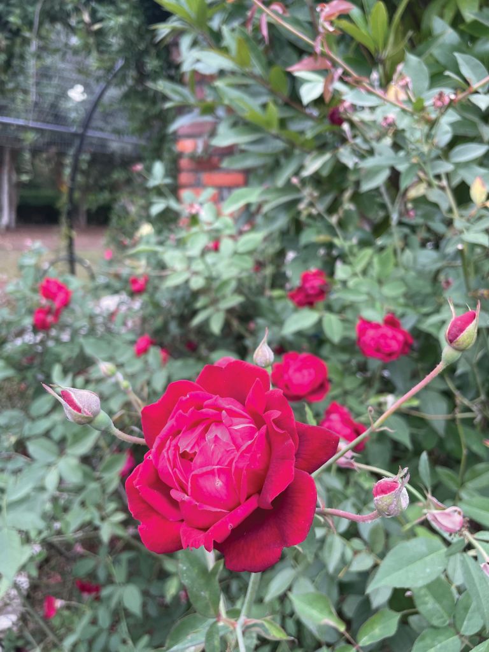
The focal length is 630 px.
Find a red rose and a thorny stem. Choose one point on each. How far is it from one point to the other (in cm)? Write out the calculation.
Red rose: at (227, 467), depth ≈ 25.5 cm
Thorny stem: at (387, 414), depth ≈ 29.4 cm
Gap in the image plane ≈ 7.5 cm
Depth gap = 29.4 - 25.5 = 3.9 cm
Total distance = √(gap in the image plane² + depth gap²) = √(7.5² + 3.9²) = 8.5 cm
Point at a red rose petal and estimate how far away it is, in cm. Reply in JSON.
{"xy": [272, 528], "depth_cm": 25.8}
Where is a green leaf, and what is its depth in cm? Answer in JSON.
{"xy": [411, 564], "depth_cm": 33.0}
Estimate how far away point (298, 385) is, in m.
0.473
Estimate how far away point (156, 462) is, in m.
0.263
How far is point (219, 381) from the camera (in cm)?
28.9
